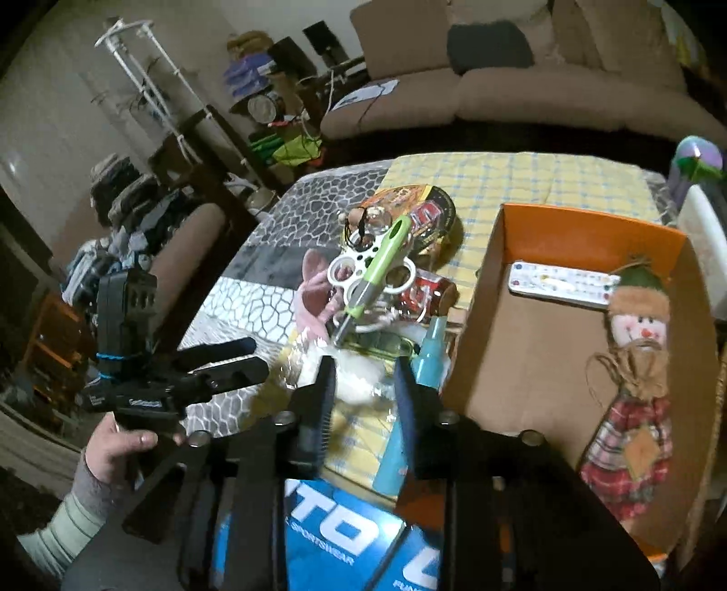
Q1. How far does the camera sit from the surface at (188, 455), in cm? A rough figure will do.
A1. Looks like 6 cm.

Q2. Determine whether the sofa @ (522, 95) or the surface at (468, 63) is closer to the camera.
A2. That would be the sofa @ (522, 95).

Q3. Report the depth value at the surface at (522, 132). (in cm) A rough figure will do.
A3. About 73 cm from the camera.

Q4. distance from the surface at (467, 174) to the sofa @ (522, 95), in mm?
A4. 577 mm

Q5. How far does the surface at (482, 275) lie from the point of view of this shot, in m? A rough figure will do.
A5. I'd estimate 0.23 m.

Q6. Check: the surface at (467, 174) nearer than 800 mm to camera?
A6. Yes.

